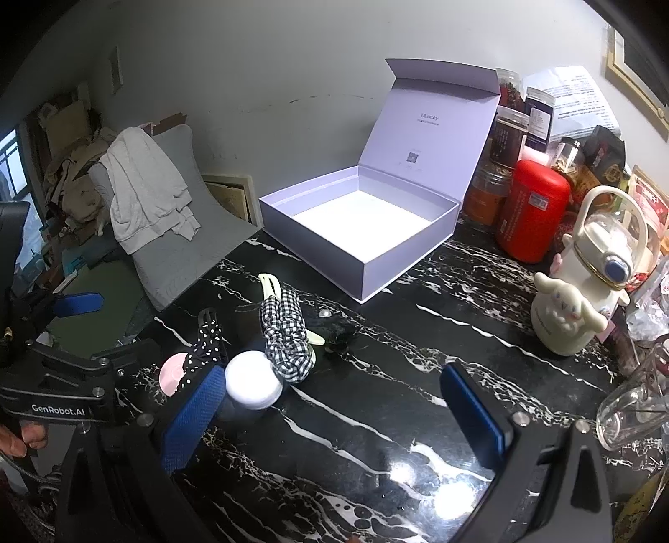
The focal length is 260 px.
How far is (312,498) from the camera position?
0.495 ft

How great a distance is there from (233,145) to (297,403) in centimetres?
95.6

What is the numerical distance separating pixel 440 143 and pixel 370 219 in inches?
7.38

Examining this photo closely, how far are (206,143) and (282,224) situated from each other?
34.88 inches

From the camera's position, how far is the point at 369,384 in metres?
0.224

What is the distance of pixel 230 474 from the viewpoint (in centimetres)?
16.2

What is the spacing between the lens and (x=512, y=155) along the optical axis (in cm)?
30.1

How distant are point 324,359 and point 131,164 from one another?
89.9 centimetres

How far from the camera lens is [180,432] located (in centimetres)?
6.8

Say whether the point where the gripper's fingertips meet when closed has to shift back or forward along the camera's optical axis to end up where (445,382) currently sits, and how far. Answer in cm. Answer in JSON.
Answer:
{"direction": "back", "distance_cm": 2.9}

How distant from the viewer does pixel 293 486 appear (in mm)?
158

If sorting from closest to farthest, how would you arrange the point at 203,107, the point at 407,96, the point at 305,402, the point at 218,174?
the point at 305,402 < the point at 407,96 < the point at 203,107 < the point at 218,174

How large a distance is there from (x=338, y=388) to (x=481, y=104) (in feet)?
1.562

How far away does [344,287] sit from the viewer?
1.002 feet

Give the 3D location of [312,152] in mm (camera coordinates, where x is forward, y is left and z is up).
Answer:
(692, 61, 408)

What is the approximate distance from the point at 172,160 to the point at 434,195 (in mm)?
912

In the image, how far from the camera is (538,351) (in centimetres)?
22.7

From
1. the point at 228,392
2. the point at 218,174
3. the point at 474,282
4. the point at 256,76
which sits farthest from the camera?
the point at 218,174

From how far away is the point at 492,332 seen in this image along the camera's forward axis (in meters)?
0.254

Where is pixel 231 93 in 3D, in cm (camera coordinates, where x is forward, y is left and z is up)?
(66.3, 35.7, 69.2)

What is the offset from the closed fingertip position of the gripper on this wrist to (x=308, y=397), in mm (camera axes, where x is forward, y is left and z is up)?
(87, 22, -61)

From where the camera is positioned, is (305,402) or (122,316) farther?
(122,316)

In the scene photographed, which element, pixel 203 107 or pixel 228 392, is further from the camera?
pixel 203 107

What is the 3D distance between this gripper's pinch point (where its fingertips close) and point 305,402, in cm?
10.9

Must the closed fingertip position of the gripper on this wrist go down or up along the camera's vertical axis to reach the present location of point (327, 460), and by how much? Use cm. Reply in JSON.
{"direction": "down", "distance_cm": 10.3}

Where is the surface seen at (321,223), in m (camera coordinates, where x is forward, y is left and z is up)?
(0.417, 0.018, 0.109)

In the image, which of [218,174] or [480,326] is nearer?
[480,326]
